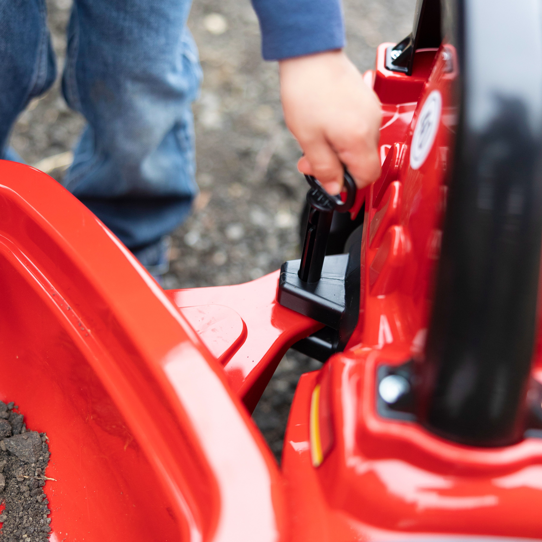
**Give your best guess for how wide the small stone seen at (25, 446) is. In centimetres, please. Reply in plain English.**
The true width of the small stone seen at (25, 446) is 2.3 cm.

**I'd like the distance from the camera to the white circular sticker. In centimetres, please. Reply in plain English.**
In camera coordinates, the white circular sticker has a depth of 40.4 cm.

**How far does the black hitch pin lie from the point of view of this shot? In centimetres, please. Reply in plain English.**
The black hitch pin has a depth from the camera of 50.5 cm.

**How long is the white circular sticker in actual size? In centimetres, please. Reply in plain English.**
In real life, the white circular sticker is about 4.3 cm long.

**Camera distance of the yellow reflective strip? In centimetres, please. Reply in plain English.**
Seen from the camera, the yellow reflective strip lies at a depth of 40.4 cm.

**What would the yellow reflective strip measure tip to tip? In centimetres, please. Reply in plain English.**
The estimated length of the yellow reflective strip is 4.2 cm.

